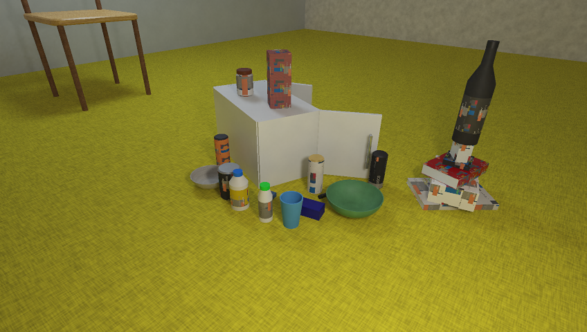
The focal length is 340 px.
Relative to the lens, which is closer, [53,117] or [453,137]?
[453,137]

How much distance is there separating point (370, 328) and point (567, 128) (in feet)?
5.513

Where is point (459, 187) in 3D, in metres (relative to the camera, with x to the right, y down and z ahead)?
(0.517, 0.066, 1.044)

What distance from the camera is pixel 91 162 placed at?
1.332m

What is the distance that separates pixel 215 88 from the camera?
53.63 inches

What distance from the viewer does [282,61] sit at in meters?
1.095

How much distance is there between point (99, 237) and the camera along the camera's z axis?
0.952 metres

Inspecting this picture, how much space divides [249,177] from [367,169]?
0.437 m

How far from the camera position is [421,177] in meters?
1.274

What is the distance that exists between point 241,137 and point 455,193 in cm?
73.7

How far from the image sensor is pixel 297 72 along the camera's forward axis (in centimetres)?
265.4

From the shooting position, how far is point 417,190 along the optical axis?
1156mm

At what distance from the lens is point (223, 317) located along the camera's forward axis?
73.6cm

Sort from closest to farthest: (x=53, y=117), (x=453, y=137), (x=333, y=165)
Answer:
(x=453, y=137), (x=333, y=165), (x=53, y=117)

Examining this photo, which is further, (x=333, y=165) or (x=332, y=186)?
(x=333, y=165)

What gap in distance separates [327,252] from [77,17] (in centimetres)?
169.8

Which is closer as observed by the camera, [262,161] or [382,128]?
[262,161]

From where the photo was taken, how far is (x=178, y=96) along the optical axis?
207.2cm

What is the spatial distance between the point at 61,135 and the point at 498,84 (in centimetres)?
273.8

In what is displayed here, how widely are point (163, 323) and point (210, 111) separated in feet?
4.328

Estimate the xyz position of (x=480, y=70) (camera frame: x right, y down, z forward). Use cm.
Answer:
(53.1, -27.2, 95.2)

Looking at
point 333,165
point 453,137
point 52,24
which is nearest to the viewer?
point 453,137

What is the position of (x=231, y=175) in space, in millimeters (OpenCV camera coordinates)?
(-197, 30, 1068)
